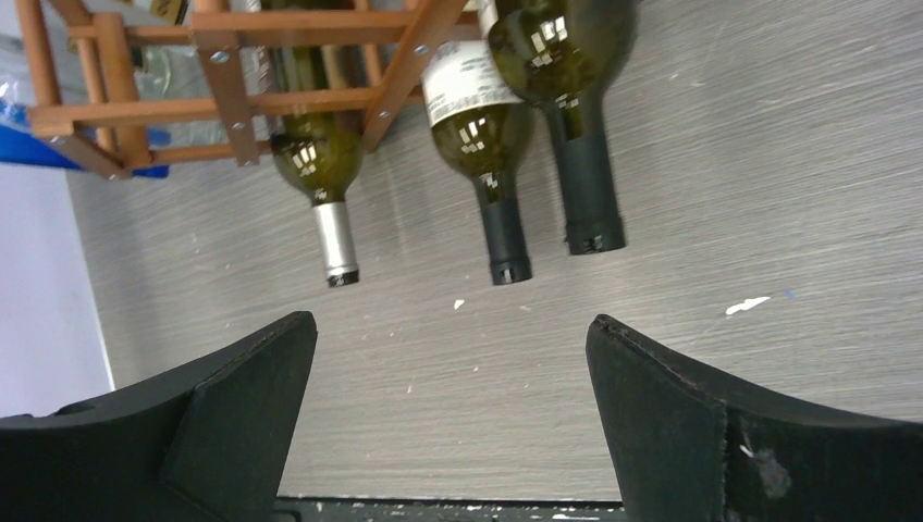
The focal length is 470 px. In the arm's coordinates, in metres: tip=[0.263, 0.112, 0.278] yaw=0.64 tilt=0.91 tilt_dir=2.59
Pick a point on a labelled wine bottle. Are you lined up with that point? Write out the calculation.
Labelled wine bottle: pixel (484, 132)
Spot straight below the gripper: (589, 272)
Gap right in the image ≈ -0.048 m
Gap up in the image ≈ 0.097 m
Image right, in the arm's axes = (cos(yaw), sin(yaw)) = (cos(0.64), sin(0.64)) = (0.802, 0.597)
Image up, in the arm's axes = (-sin(yaw), cos(yaw)) = (-0.597, 0.802)
Move = gap right · image right + gap up · image up = -0.048 · (0.802, 0.597) + 0.097 · (-0.597, 0.802) = (-0.096, 0.049) m
New position = tip + move = (0.263, 0.112) + (-0.096, 0.049) = (0.167, 0.161) m
Distance to move = √((-0.096)² + 0.049²) = 0.108 m
Lined up (within 0.02 m)? 0.108 ≥ 0.02, so no
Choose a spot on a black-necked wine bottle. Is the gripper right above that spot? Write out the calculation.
Black-necked wine bottle: pixel (571, 98)
Spot straight below the gripper: (589, 272)
Gap right in the image ≈ 0.019 m, ignoring height (the point only appears left of the landing spot because of the viewpoint)
Gap up in the image ≈ 0.094 m
Image right, in the arm's axes = (cos(yaw), sin(yaw)) = (cos(0.64), sin(0.64)) = (0.802, 0.597)
Image up, in the arm's axes = (-sin(yaw), cos(yaw)) = (-0.597, 0.802)
Move = gap right · image right + gap up · image up = 0.019 · (0.802, 0.597) + 0.094 · (-0.597, 0.802) = (-0.041, 0.087) m
New position = tip + move = (0.263, 0.112) + (-0.041, 0.087) = (0.222, 0.199) m
Distance to move = √((-0.041)² + 0.087²) = 0.096 m
Lined up (within 0.02 m)? 0.096 ≥ 0.02, so no
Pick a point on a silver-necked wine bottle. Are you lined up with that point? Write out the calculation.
Silver-necked wine bottle: pixel (327, 185)
Spot straight below the gripper: (589, 272)
Gap right in the image ≈ -0.193 m
Gap up in the image ≈ 0.071 m
Image right, in the arm's axes = (cos(yaw), sin(yaw)) = (cos(0.64), sin(0.64)) = (0.802, 0.597)
Image up, in the arm's axes = (-sin(yaw), cos(yaw)) = (-0.597, 0.802)
Move = gap right · image right + gap up · image up = -0.193 · (0.802, 0.597) + 0.071 · (-0.597, 0.802) = (-0.197, -0.058) m
New position = tip + move = (0.263, 0.112) + (-0.197, -0.058) = (0.066, 0.054) m
Distance to move = √((-0.197)² + (-0.058)²) = 0.205 m
Lined up (within 0.02 m)? 0.205 ≥ 0.02, so no
